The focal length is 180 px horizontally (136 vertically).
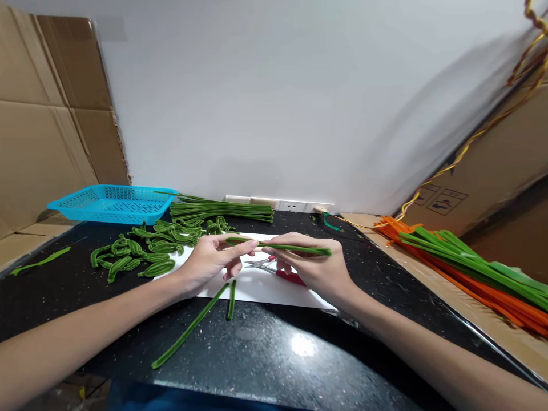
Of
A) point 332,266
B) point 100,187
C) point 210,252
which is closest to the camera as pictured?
point 210,252

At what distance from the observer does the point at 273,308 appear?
0.919 feet

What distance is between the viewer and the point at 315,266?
0.849 feet

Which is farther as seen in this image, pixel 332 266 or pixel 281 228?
pixel 281 228

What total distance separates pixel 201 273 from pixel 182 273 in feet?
0.08

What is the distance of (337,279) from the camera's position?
0.851 feet

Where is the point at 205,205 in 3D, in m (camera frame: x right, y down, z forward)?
(-0.199, 0.001, 0.490)

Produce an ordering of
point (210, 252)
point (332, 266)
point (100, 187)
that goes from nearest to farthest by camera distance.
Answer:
point (210, 252)
point (332, 266)
point (100, 187)

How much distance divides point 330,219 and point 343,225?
38 millimetres

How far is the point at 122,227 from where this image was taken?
0.36 m

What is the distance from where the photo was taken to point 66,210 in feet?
1.05

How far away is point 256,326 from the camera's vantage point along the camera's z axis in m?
0.25

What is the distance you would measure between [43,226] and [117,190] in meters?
0.23

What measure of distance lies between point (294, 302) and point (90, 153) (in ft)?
2.25

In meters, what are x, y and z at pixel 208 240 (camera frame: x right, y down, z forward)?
(-0.103, 0.074, 0.266)

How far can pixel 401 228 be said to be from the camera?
0.55m

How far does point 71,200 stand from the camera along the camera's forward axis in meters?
0.35

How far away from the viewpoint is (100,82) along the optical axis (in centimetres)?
30.7

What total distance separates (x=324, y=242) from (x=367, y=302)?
0.319 ft

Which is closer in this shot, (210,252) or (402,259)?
(210,252)

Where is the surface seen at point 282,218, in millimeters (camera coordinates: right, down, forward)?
(18, 53, 577)

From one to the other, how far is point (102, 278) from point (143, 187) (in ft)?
1.25

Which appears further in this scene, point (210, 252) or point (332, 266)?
point (332, 266)
